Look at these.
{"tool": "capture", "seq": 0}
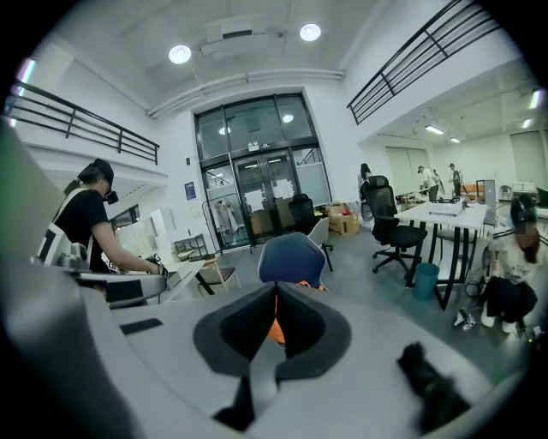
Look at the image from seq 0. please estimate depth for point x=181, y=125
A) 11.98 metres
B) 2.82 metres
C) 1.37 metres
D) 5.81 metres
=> B) 2.82 metres
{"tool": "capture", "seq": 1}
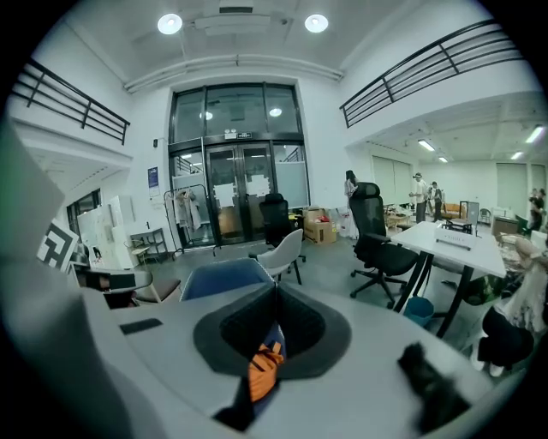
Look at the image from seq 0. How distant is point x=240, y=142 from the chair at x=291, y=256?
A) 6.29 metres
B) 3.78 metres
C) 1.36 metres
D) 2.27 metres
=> B) 3.78 metres
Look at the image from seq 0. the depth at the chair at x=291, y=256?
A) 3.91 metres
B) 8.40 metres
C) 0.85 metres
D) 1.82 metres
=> C) 0.85 metres
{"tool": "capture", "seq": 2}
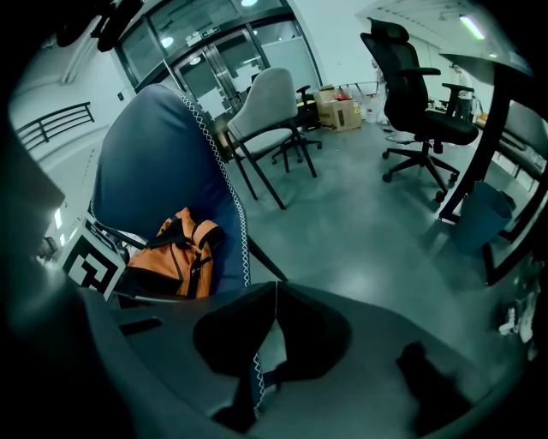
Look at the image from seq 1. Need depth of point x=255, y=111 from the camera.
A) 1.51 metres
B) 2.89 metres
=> B) 2.89 metres
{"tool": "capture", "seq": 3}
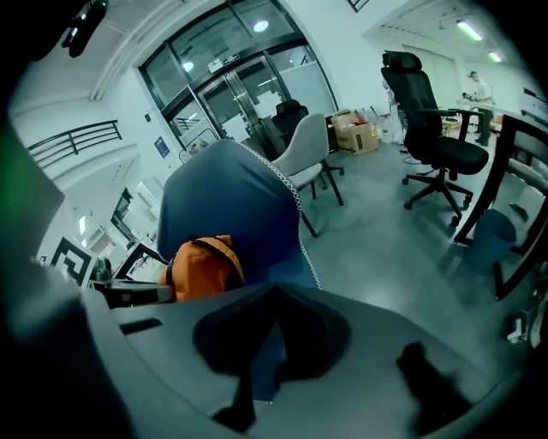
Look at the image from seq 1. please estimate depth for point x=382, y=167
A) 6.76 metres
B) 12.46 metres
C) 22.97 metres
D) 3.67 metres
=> D) 3.67 metres
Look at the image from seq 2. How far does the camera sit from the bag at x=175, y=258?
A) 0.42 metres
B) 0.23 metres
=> B) 0.23 metres
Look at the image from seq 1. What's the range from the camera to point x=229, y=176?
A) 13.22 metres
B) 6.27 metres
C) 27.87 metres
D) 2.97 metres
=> D) 2.97 metres
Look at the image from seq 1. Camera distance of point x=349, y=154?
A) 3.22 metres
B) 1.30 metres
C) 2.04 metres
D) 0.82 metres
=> A) 3.22 metres
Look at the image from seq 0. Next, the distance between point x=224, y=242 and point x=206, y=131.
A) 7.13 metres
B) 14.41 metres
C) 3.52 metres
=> C) 3.52 metres
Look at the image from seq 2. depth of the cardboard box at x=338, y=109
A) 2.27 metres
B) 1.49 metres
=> B) 1.49 metres
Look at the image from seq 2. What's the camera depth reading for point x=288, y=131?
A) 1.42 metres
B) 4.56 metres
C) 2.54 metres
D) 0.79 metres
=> D) 0.79 metres
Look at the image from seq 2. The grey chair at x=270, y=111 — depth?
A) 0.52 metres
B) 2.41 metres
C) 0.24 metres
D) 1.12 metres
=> A) 0.52 metres
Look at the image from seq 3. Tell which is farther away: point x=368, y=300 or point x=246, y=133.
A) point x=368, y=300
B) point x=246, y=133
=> B) point x=246, y=133
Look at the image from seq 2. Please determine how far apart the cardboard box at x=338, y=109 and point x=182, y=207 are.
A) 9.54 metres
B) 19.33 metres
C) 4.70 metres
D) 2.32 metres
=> D) 2.32 metres
